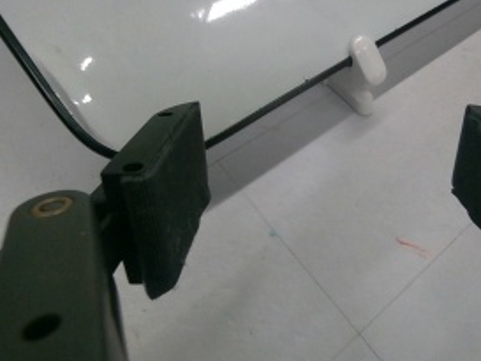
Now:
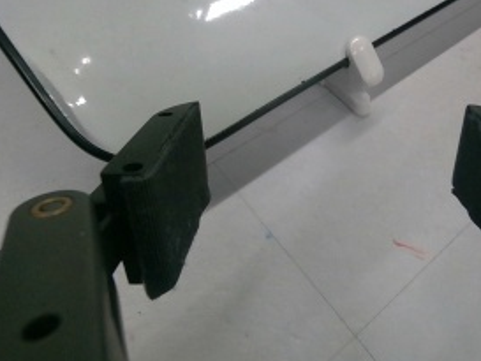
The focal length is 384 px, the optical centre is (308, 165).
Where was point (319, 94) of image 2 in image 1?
[322, 93]
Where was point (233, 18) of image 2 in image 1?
[237, 17]
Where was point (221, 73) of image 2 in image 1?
[225, 71]
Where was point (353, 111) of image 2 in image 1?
[356, 110]
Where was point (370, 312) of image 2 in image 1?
[373, 310]
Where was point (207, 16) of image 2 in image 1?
[209, 16]
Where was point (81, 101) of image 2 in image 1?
[87, 99]
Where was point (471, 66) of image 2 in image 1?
[473, 65]
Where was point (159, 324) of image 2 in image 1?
[163, 322]
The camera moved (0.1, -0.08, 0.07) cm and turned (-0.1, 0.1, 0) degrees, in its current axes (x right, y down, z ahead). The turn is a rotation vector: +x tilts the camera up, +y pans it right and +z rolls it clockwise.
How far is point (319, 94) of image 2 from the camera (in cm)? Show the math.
Same point in image 1: (322, 93)
Lens distortion: small
With the camera's turn undone = (322, 93) rotated by (0.1, -0.1, 0) degrees = (321, 92)
Parallax in x = 321 − 319 = 2 px, too small to triangulate
Estimated depth ≈ 19.7 cm
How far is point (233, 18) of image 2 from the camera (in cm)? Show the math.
Same point in image 1: (237, 17)
Lens distortion: small
With the camera's turn undone = (237, 17) rotated by (0.1, -0.1, 0) degrees = (236, 16)
Parallax in x = 236 − 233 = 3 px, too small to triangulate
Estimated depth ≈ 14.2 cm
